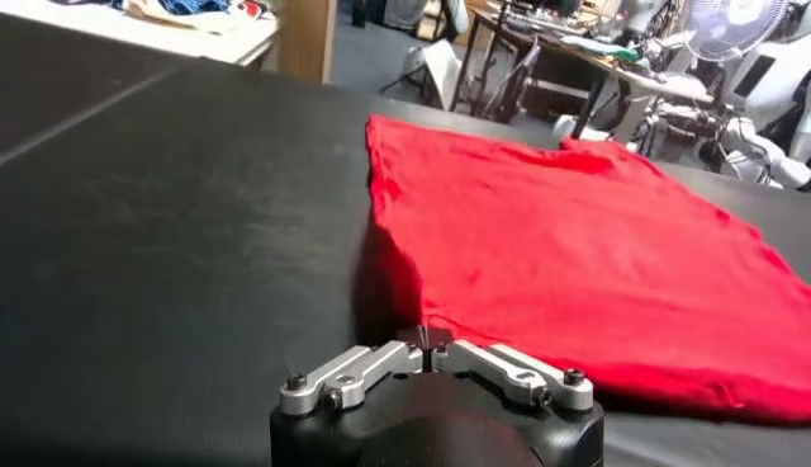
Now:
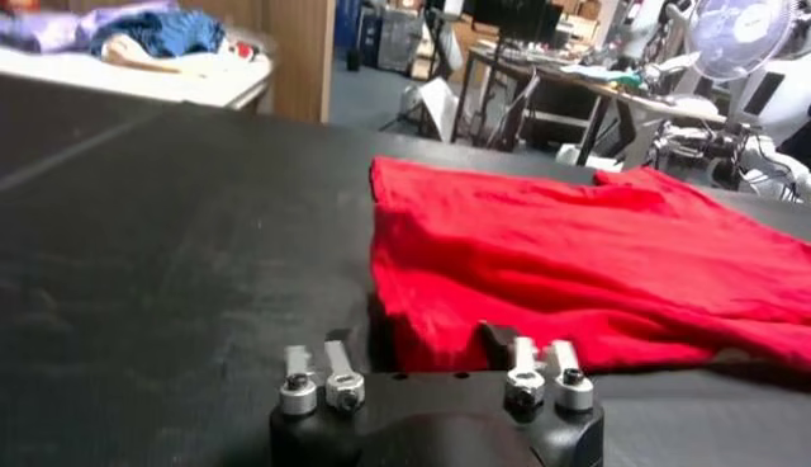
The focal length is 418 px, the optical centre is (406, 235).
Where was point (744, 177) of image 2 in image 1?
[726, 157]
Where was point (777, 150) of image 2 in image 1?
[758, 133]
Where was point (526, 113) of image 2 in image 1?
[529, 81]
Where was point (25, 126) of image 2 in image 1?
[72, 74]
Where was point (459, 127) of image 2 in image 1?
[461, 91]
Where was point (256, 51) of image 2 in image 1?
[264, 9]
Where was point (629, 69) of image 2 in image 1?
[631, 42]
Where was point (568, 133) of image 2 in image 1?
[569, 104]
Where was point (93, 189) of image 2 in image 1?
[136, 131]
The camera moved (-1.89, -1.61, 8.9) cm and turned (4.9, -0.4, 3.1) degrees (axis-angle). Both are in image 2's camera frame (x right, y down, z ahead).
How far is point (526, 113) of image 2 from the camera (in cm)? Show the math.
Match in image 1: (529, 81)
Lens distortion: small
With the camera's turn undone = (529, 81) rotated by (-4.9, 0.4, -3.1) degrees = (521, 114)
Parallax in x = 521 - 526 = -5 px, too small to triangulate
Depth ≈ 394.9 cm
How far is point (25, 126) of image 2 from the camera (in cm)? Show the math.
Match in image 1: (72, 74)
Lens distortion: small
With the camera's turn undone = (72, 74) rotated by (-4.9, 0.4, -3.1) degrees = (79, 132)
Parallax in x = 79 - 25 = 54 px
Pixels from centre = 79 - 406 = -327 px
Depth = (focal length * move right - pixels from centre * move ahead) / parallax = (418 * (-1.89) - (-327) * 8.9) / 54 = (-790.02 - (-2910.3)) / 54 = 2120.28 / 54 = 39.3 cm
